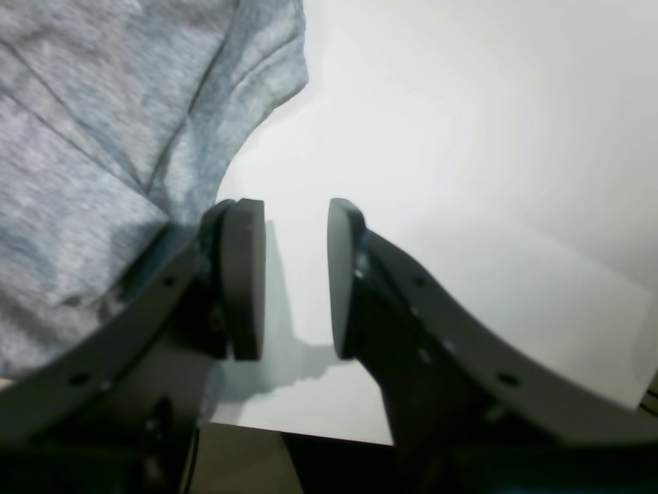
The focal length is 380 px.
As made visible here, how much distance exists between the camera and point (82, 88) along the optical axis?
14.6cm

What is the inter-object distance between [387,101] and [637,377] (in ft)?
0.977

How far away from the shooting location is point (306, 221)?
0.625 feet

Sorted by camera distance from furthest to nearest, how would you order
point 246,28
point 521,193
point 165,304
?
point 521,193 → point 246,28 → point 165,304

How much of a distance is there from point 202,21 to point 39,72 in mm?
66

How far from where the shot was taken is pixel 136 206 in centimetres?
15.3

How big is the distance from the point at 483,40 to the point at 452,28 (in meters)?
0.019

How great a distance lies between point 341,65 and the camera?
0.575 feet

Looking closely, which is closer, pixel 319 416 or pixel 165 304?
pixel 165 304

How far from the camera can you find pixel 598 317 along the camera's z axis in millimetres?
270

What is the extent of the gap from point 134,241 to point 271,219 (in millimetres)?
62

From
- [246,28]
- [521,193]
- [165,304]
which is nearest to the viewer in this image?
[165,304]

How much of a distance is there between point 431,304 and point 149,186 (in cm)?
13.9

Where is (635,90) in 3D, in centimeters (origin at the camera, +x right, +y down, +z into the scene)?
(17.9, -9.2, 22.5)

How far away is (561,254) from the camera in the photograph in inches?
9.67

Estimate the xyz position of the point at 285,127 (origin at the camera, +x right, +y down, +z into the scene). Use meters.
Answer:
(-0.021, -0.056, 0.176)

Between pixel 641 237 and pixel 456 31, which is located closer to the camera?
pixel 456 31

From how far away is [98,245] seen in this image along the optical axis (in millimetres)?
151

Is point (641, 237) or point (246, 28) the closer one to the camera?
point (246, 28)

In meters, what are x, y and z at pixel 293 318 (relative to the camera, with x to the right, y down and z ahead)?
(-0.020, 0.038, 0.202)

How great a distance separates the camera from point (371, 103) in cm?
18.4

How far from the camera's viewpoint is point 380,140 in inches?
7.50

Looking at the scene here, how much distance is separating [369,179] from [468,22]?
0.295 ft
